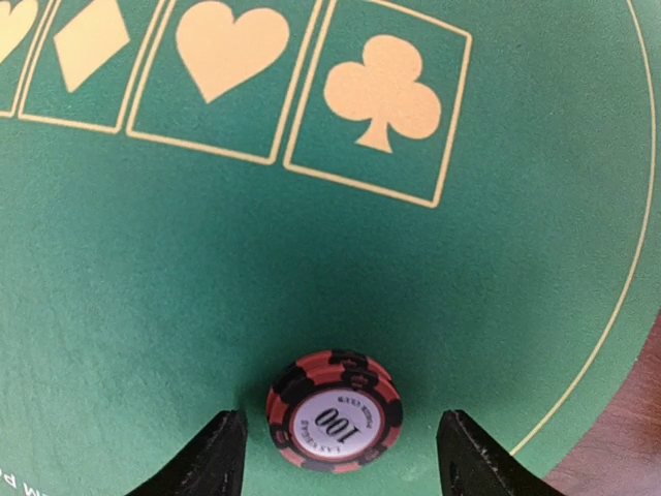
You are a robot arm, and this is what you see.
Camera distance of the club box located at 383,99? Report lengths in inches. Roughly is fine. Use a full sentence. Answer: In this image, the depth of the club box located at 383,99 is roughly 3 inches.
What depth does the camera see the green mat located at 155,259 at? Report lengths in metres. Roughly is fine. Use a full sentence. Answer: Measured from the camera, the green mat located at 155,259 is 0.09 metres away.
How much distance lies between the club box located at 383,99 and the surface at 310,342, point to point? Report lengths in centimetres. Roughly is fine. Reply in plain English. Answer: Straight-line distance, the club box located at 383,99 to the surface at 310,342: 7 centimetres.
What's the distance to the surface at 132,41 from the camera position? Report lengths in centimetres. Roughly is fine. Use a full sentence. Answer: The surface at 132,41 has a depth from the camera of 8 centimetres.
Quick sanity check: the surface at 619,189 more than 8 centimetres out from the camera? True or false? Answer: True
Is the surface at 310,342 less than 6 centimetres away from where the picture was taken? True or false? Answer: False
